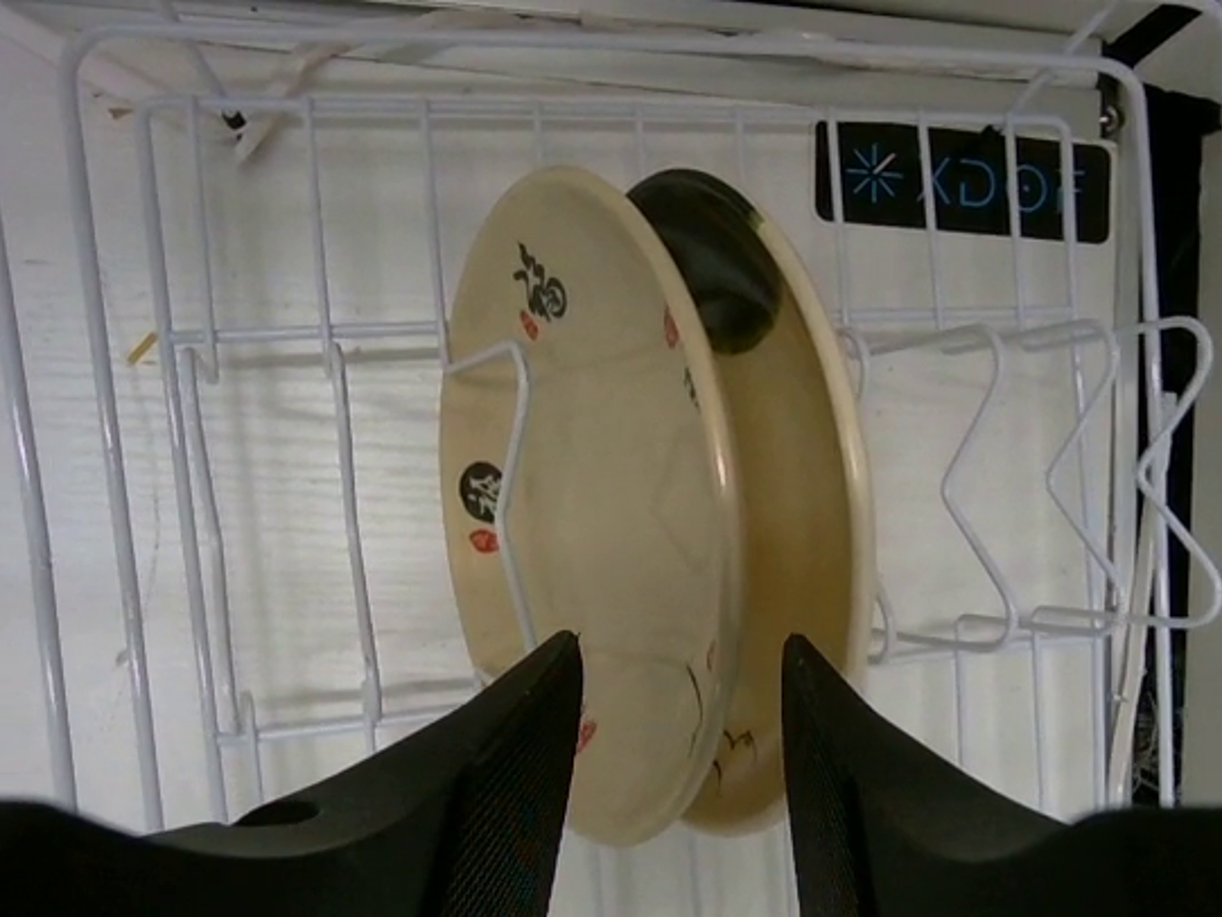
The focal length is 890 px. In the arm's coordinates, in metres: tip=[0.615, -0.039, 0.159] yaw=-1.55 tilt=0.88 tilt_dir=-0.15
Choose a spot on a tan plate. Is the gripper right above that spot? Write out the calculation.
Tan plate: pixel (620, 540)
Where the gripper would land: (657, 632)
Gap right in the picture ~ -0.006 m
Gap up in the picture ~ 0.019 m
Picture right, in the arm's axes = (cos(yaw), sin(yaw)) = (cos(-1.55), sin(-1.55)) = (0.021, -1.000)
Picture up, in the arm's axes = (-sin(yaw), cos(yaw)) = (1.000, 0.021)
Move = gap right * picture right + gap up * picture up = -0.006 * (0.021, -1.000) + 0.019 * (1.000, 0.021) = (0.019, 0.006) m
New position = tip + move = (0.615, -0.039) + (0.019, 0.006) = (0.634, -0.033) m
Distance to move = sqrt(0.019**2 + 0.006**2) = 0.01992 m
Lined up (within 0.02 m)? 0.01992 < 0.02, so yes
